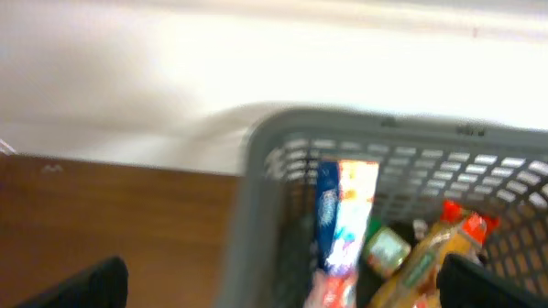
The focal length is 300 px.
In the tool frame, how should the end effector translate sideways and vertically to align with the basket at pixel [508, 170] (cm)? 29.7 centimetres right, 11.3 centimetres down
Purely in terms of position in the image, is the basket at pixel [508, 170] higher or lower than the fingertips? higher
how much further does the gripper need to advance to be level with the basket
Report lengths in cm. around 29.5 centimetres
